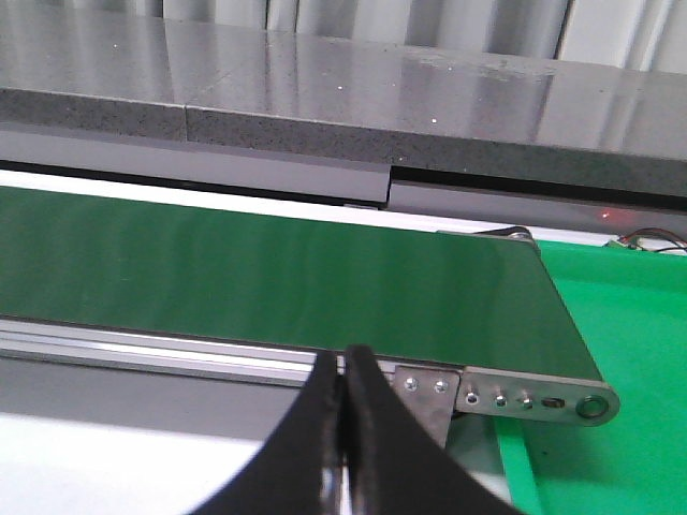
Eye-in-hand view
Question: What is the Euclidean distance between the green bin at (612,323) and the metal end bracket at (515,398)?
Answer: roughly 0.215 m

Question: what length is the metal end bracket
Answer: roughly 0.082 m

Question: Between the metal end bracket and the green bin, which is further from where the shot was taken?
Answer: the green bin

